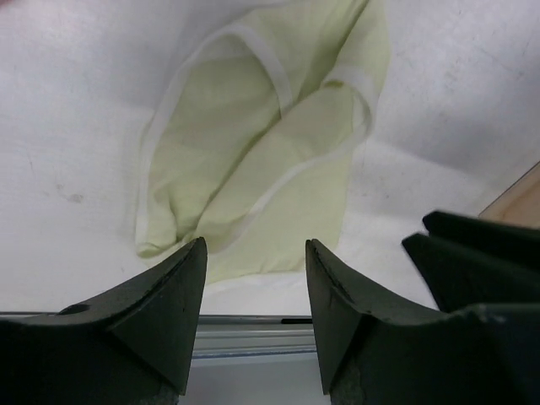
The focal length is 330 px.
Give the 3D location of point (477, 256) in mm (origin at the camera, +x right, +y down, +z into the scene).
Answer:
(106, 26, 166)

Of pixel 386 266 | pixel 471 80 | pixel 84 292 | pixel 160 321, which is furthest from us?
pixel 386 266

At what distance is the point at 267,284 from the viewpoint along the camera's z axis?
335mm

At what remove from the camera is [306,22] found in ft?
0.55

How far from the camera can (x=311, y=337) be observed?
46.5 cm

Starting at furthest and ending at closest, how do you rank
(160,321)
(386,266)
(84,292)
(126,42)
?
(386,266)
(84,292)
(126,42)
(160,321)

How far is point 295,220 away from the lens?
0.903 ft

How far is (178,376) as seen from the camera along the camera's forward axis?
10.3 cm

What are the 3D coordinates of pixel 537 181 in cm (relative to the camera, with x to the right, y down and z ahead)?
(24.7, -2.2, 30.0)

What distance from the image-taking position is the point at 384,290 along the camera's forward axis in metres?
0.09

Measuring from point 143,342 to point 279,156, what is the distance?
0.542 ft

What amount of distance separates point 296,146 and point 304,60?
5.6 cm

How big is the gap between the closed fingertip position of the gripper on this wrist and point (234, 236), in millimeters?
124

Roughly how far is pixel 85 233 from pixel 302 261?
18.7cm

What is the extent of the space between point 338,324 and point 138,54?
0.15 meters

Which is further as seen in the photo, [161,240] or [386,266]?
[386,266]

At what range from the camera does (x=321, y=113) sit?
0.20 metres

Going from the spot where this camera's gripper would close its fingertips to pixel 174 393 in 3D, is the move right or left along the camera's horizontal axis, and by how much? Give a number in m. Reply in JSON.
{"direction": "left", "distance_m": 0.023}

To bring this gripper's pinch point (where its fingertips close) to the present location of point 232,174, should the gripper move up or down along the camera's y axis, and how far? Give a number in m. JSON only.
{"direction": "up", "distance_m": 0.039}

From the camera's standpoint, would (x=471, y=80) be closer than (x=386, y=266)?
Yes

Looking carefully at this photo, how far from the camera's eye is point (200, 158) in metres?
0.21

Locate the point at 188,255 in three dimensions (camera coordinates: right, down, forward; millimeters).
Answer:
(-29, 18, 119)

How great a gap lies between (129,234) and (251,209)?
9.1cm

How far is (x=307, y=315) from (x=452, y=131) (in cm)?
26.8

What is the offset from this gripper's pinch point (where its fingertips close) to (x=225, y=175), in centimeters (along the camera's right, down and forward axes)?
(-2.4, -3.8, 7.5)

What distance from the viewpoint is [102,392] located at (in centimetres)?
6.3
